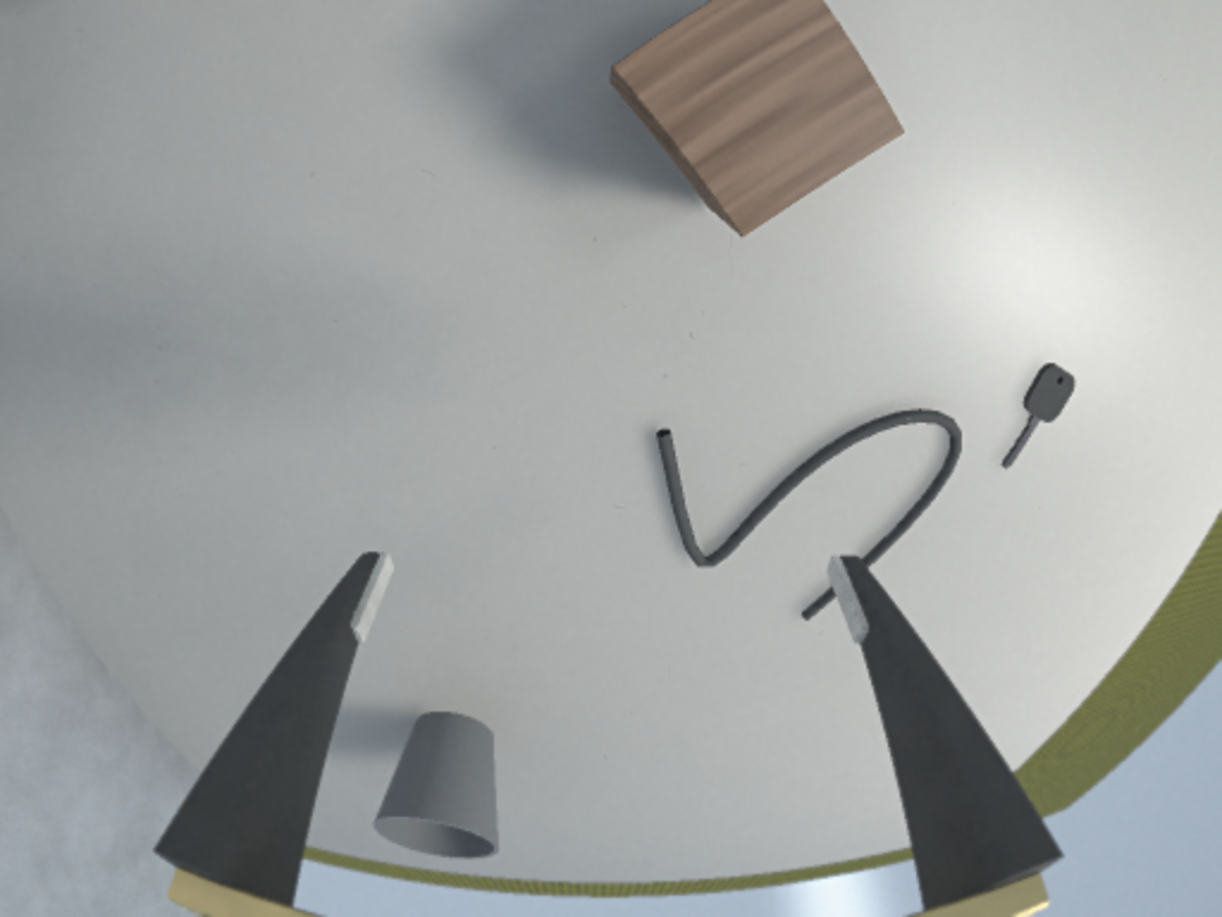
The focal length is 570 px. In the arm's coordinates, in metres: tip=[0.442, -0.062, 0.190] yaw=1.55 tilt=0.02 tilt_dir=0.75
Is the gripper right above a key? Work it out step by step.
Key: pixel (1044, 402)
Spot straight below the gripper: (608, 372)
Error right in the picture ≈ 0.195 m
Error up in the picture ≈ -0.005 m
Picture right, in the arm's axes = (cos(yaw), sin(yaw)) = (cos(1.55), sin(1.55)) = (0.021, 1.000)
Picture up, in the arm's axes = (-sin(yaw), cos(yaw)) = (-1.000, 0.021)
Move = error right · picture right + error up · picture up = 0.195 · (0.021, 1.000) + (-0.005) · (-1.000, 0.021) = (0.009, 0.195) m
Target = tip + move = (0.442, -0.062) + (0.009, 0.195) = (0.451, 0.133) m
Length of the move = √(0.009² + 0.195²) = 0.195 m
Lined up (within 0.02 m)? 0.195 ≥ 0.02, so no
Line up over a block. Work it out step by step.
Block: pixel (757, 103)
Spot straight below the gripper: (608, 372)
Error right in the picture ≈ 0.033 m
Error up in the picture ≈ 0.093 m
Picture right, in the arm's axes = (cos(yaw), sin(yaw)) = (cos(1.55), sin(1.55)) = (0.021, 1.000)
Picture up, in the arm's axes = (-sin(yaw), cos(yaw)) = (-1.000, 0.021)
Move = error right · picture right + error up · picture up = 0.033 · (0.021, 1.000) + 0.093 · (-1.000, 0.021) = (-0.092, 0.035) m
Target = tip + move = (0.442, -0.062) + (-0.092, 0.035) = (0.350, -0.027) m
Length of the move = √((-0.092)² + 0.035²) = 0.098 m
Lined up before the move (within 0.02 m)? 0.098 ≥ 0.02, so no
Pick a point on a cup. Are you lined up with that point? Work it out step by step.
Cup: pixel (445, 789)
Spot straight below the gripper: (608, 372)
Error right in the picture ≈ -0.092 m
Error up in the picture ≈ -0.223 m
Picture right, in the arm's axes = (cos(yaw), sin(yaw)) = (cos(1.55), sin(1.55)) = (0.021, 1.000)
Picture up, in the arm's axes = (-sin(yaw), cos(yaw)) = (-1.000, 0.021)
Move = error right · picture right + error up · picture up = -0.092 · (0.021, 1.000) + (-0.223) · (-1.000, 0.021) = (0.221, -0.097) m
Target = tip + move = (0.442, -0.062) + (0.221, -0.097) = (0.663, -0.159) m
Length of the move = √(0.221² + (-0.097)²) = 0.241 m
Lined up (within 0.02 m)? 0.241 ≥ 0.02, so no
